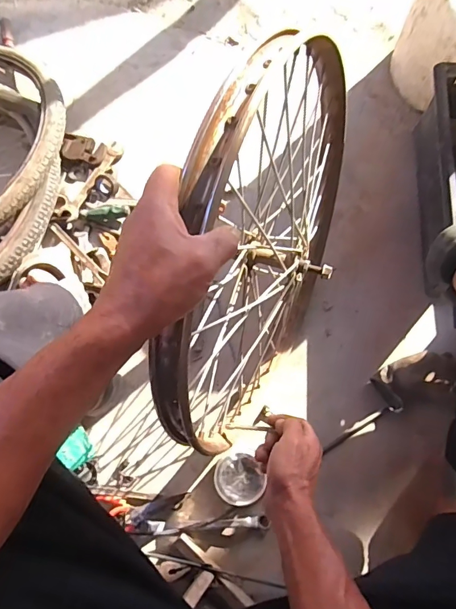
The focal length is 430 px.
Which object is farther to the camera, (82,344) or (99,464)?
(99,464)

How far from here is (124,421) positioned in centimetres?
75.4

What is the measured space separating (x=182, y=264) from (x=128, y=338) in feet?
0.202

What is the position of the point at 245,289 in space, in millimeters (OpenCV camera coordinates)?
(23, -20, 574)

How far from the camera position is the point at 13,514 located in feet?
0.903

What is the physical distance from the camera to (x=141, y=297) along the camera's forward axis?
280 mm

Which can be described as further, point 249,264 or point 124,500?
point 124,500

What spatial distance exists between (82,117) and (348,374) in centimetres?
77.6

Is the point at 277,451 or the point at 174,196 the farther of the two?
the point at 277,451

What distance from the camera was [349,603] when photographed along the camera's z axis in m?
0.354

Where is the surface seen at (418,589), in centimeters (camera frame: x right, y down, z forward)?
(19.5, 29.2, 43.7)

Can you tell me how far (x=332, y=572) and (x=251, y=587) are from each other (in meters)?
0.376

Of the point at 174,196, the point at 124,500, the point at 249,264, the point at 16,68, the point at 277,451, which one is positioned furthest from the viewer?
the point at 16,68

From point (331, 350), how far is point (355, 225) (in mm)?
261

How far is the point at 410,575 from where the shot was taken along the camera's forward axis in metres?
0.448

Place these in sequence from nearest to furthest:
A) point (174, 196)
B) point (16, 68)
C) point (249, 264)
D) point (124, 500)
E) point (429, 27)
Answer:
point (174, 196), point (249, 264), point (124, 500), point (429, 27), point (16, 68)

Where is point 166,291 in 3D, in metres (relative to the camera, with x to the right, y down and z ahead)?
(-0.041, -0.009, 0.286)

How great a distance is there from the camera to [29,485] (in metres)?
0.279

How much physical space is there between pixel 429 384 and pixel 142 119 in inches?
31.26

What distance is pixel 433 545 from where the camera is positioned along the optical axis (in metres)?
0.452

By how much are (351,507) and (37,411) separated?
2.012ft

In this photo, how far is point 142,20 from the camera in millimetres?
1043

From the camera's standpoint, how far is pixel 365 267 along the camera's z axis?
0.835m
